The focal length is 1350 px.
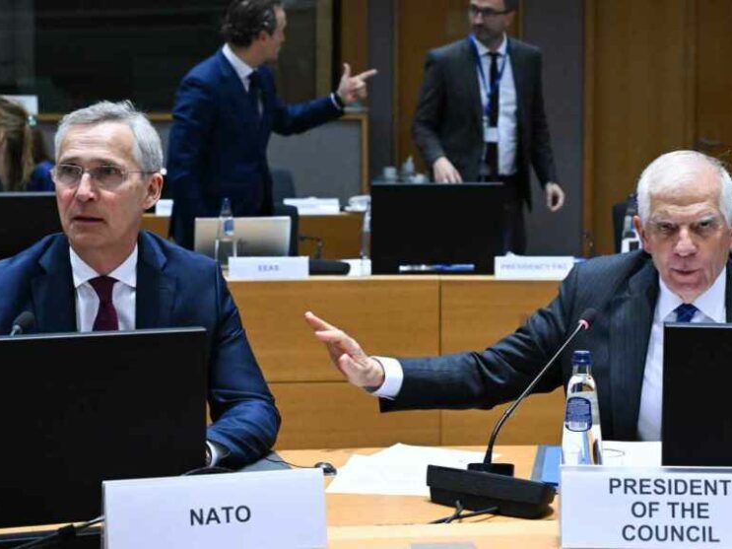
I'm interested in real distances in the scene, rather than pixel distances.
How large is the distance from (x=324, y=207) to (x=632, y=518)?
222 inches

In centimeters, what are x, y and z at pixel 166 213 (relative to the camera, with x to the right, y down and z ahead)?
(-99, -30, 673)

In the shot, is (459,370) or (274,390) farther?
(274,390)

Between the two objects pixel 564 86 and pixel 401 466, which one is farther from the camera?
pixel 564 86

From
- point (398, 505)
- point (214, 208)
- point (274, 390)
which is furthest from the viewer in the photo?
point (214, 208)

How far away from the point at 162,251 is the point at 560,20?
21.5 ft

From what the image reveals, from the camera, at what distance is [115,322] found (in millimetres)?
2541

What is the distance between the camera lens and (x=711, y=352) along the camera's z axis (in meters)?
1.79

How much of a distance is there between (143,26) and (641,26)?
128 inches

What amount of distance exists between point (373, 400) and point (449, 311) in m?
0.37

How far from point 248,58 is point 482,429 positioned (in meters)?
1.80

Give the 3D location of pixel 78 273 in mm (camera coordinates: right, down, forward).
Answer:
(-537, -2, 2533)

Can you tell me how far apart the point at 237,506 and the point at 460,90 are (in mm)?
4353

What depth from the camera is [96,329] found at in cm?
253

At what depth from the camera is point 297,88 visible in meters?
8.83

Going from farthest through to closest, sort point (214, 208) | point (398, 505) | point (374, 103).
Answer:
point (374, 103)
point (214, 208)
point (398, 505)

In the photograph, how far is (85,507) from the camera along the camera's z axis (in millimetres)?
1733

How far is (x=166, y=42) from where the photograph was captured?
8.83 meters

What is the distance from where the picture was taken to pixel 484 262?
442 cm

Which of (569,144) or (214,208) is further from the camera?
(569,144)

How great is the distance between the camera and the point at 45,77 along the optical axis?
28.8 ft

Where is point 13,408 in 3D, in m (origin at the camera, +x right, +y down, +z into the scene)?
(-0.44, 0.17, 1.69)

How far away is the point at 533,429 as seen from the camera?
428cm
